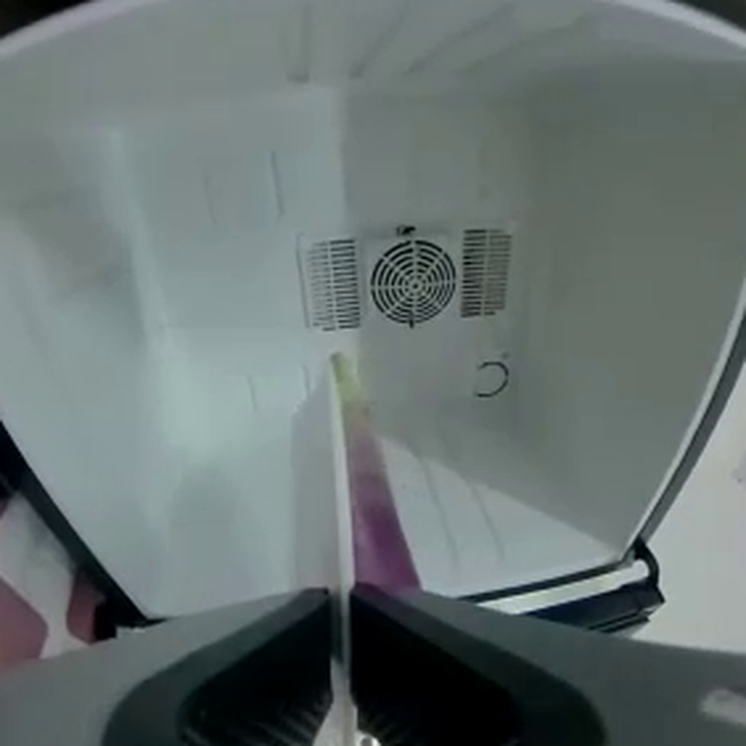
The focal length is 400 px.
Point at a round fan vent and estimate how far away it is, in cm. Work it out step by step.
Position in the image: (414, 281)
Opposite edges: (395, 318), (432, 242)
Span in the image = sqrt((432 - 395)^2 + (318 - 242)^2) = 85 px
True span: about 8.3 cm
Distance from the camera = focal length * true span / span in the image = 400 * 8.3 / 85 = 39.1 cm
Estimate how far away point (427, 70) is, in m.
0.25
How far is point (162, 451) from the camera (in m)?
0.38
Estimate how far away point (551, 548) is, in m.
0.32
